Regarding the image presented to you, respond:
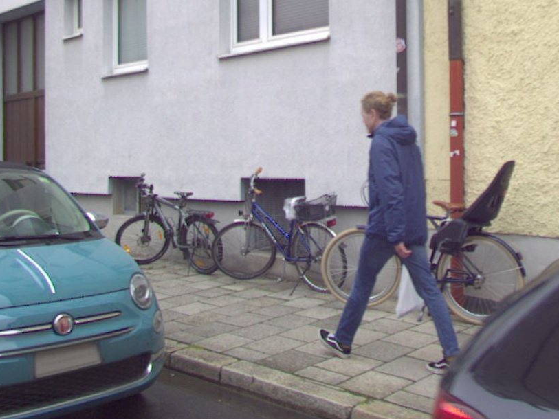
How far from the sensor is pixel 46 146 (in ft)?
38.9

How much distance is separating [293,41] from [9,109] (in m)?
7.62

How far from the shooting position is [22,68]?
496 inches

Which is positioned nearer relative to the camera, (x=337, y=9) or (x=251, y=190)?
(x=337, y=9)

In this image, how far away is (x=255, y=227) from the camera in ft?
23.7

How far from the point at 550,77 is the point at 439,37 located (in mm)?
1109

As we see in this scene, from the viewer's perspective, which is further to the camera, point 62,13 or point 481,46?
point 62,13

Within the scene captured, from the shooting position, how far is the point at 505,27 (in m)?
5.40

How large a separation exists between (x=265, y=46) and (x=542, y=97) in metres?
3.38

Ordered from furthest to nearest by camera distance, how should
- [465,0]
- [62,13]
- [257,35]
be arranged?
[62,13], [257,35], [465,0]

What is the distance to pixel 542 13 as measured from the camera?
17.0 ft

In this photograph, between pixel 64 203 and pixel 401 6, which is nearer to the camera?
pixel 64 203

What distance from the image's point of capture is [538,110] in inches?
206

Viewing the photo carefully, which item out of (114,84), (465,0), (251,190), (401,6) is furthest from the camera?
(114,84)

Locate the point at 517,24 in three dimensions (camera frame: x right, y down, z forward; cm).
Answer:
(192, -144, 531)

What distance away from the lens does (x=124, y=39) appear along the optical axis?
9.74 m

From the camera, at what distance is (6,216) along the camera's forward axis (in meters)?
4.76

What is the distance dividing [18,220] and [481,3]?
12.9ft

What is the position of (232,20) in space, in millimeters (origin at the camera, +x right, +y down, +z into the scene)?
(-549, -2156, 7934)

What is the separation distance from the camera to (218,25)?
788 centimetres

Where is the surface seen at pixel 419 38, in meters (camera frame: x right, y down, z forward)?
(1.24, -1.47, 5.92)

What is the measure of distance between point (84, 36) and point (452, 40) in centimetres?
618

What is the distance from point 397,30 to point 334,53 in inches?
30.0
